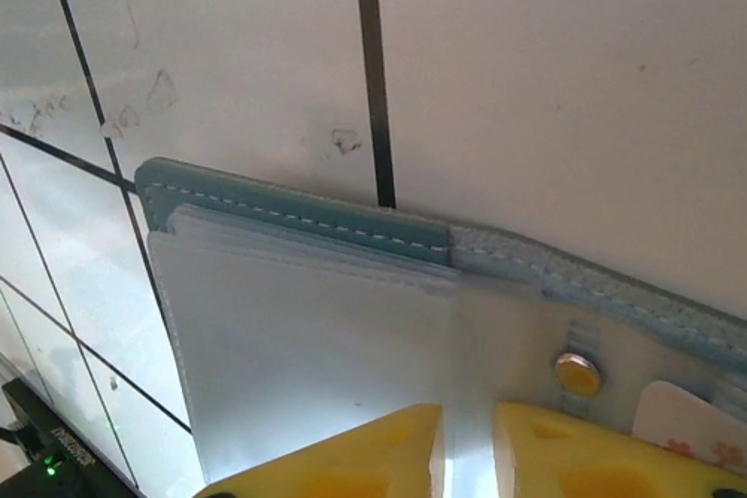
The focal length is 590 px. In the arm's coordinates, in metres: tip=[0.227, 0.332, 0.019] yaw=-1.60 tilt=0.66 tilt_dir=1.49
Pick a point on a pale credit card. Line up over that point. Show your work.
Pale credit card: pixel (698, 440)
Where the gripper would land: (475, 429)
Gap right in the image ~ 0.032 m
Gap up in the image ~ 0.014 m
Image right, in the arm's axes = (cos(yaw), sin(yaw)) = (cos(-1.60), sin(-1.60)) = (-0.029, -1.000)
Image up, in the arm's axes = (-sin(yaw), cos(yaw)) = (1.000, -0.029)
Move = gap right * image right + gap up * image up = 0.032 * (-0.029, -1.000) + 0.014 * (1.000, -0.029) = (0.013, -0.032) m
Target = tip + move = (0.227, 0.332) + (0.013, -0.032) = (0.240, 0.300) m
Distance to move = sqrt(0.013**2 + (-0.032)**2) = 0.035 m
Lined up already (within 0.02 m)? 0.035 >= 0.02, so no
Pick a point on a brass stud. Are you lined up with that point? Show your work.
Brass stud: pixel (579, 373)
Where the gripper would land: (475, 429)
Gap right in the image ~ 0.016 m
Gap up in the image ~ 0.016 m
Image right, in the arm's axes = (cos(yaw), sin(yaw)) = (cos(-1.60), sin(-1.60)) = (-0.029, -1.000)
Image up, in the arm's axes = (-sin(yaw), cos(yaw)) = (1.000, -0.029)
Move = gap right * image right + gap up * image up = 0.016 * (-0.029, -1.000) + 0.016 * (1.000, -0.029) = (0.016, -0.016) m
Target = tip + move = (0.227, 0.332) + (0.016, -0.016) = (0.243, 0.316) m
Distance to move = sqrt(0.016**2 + (-0.016)**2) = 0.023 m
Lined up (within 0.02 m)? 0.023 >= 0.02, so no
